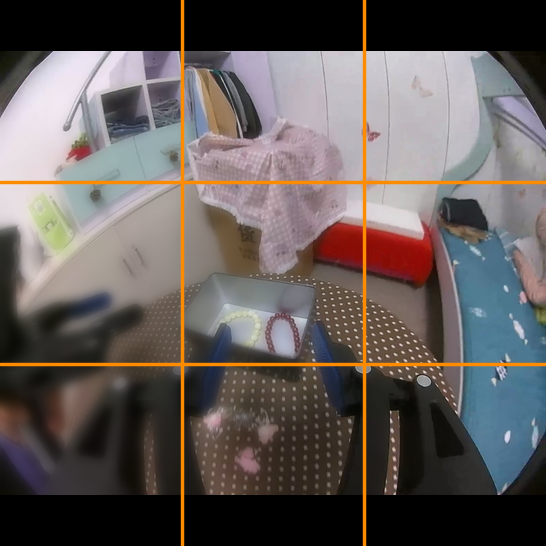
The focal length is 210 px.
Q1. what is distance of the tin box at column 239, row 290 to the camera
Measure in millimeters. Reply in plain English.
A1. The tin box at column 239, row 290 sits about 291 millimeters away.

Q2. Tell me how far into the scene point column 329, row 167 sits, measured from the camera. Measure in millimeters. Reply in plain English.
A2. It's roughly 1029 millimeters from the lens.

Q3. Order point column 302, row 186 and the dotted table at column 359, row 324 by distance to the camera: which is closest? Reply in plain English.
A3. I'd say the dotted table at column 359, row 324.

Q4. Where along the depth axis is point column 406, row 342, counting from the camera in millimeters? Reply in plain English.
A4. I'd say 231 millimeters.

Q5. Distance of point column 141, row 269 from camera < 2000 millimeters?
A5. yes

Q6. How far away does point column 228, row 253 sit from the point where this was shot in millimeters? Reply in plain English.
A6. Approximately 1227 millimeters.

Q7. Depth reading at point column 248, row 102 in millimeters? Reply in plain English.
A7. About 1015 millimeters from the camera.

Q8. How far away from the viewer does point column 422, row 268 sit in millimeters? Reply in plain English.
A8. Roughly 1036 millimeters.

